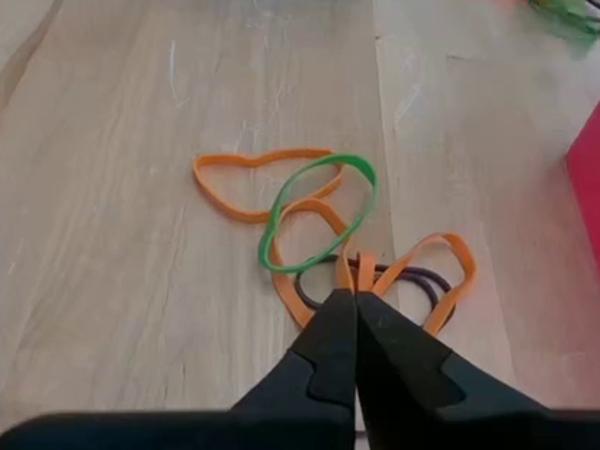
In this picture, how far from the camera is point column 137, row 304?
I'd estimate 0.180 metres.
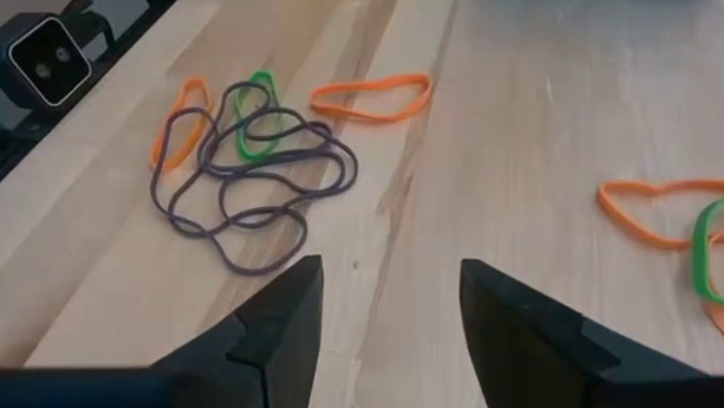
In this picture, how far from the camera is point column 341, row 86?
I'd estimate 0.286 metres.
